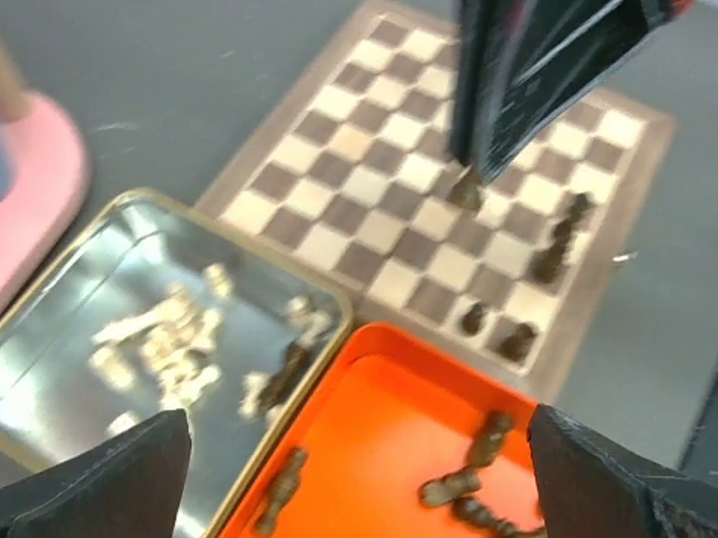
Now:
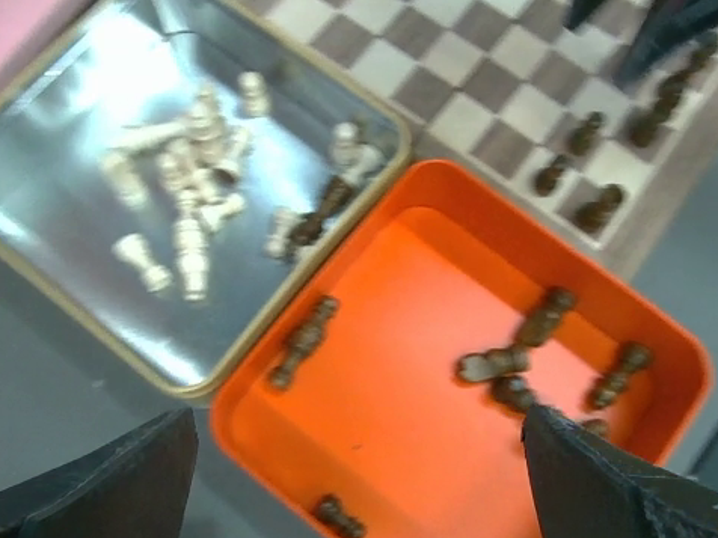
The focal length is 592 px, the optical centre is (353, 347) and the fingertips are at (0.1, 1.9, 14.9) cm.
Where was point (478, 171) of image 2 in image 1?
[413, 323]
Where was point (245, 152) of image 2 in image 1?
[214, 330]
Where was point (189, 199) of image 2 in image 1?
[170, 377]
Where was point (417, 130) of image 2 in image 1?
[356, 295]
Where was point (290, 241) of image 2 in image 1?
[260, 402]
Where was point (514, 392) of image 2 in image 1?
[471, 511]
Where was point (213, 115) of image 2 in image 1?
[184, 303]
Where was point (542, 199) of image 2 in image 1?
[470, 338]
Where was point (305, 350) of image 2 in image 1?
[284, 498]
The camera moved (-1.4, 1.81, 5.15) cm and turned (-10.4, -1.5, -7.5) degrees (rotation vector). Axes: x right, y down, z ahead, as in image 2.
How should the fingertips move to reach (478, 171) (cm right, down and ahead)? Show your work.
Same point in image 1: (413, 323)
Lens distortion: small
Without the rotation = (413, 323) rotated by (10.4, 1.5, 7.5) degrees = (440, 223)
Shift in y = 223 - 171 = 52 px
Pixels from centre = 223 - 347 = -124 px
Depth = (focal length × move down - pixels from centre × move ahead) / shift = (592 × 1.81 - (-124) × 5.15) / 52 = (1071.52 - (-638.6)) / 52 = 1710.12 / 52 = 32.9 cm
Right of the camera = (x - centre x) × depth / focal length = (478 - 353) × 32.9 / 592 = 6.9 cm
Down from the camera = (y - centre y) × depth / focal length = (171 - 347) × 32.9 / 592 = -9.8 cm
From the fingertips = (right, down, depth) - fingertips = (6.9, -9.8, 32.9) - (0.1, 1.9, 14.9) = (6.8, -11.7, 18.0) cm
Would the fingertips close on that exact spot? no
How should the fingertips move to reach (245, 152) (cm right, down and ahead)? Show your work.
Same point in image 1: (214, 330)
Lens distortion: small
Without the rotation = (214, 330) rotated by (10.4, 1.5, 7.5) degrees = (238, 204)
Shift in y = 204 - 152 = 52 px
Pixels from centre = 204 - 347 = -143 px
Depth = (focal length × move down - pixels from centre × move ahead) / shift = (592 × 1.81 - (-143) × 5.15) / 52 = (1071.52 - (-736.45)) / 52 = 1807.97 / 52 = 34.8 cm
Right of the camera = (x - centre x) × depth / focal length = (245 - 353) × 34.8 / 592 = -6.3 cm
Down from the camera = (y - centre y) × depth / focal length = (152 - 347) × 34.8 / 592 = -11.5 cm
From the fingertips = (right, down, depth) - fingertips = (-6.3, -11.5, 34.8) - (0.1, 1.9, 14.9) = (-6.4, -13.4, 19.9) cm
Would the fingertips close on that exact spot? no
